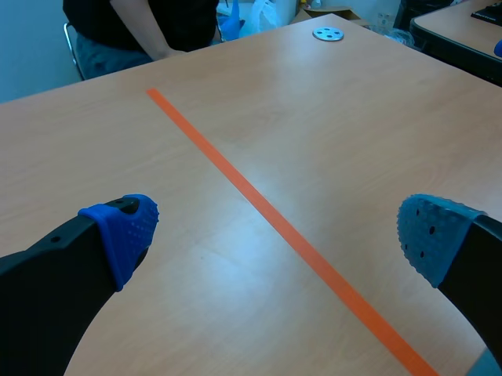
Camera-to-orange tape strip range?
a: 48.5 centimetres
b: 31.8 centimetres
b: 31.8 centimetres
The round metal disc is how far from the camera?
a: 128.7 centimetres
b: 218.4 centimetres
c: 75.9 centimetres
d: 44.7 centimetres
c: 75.9 centimetres
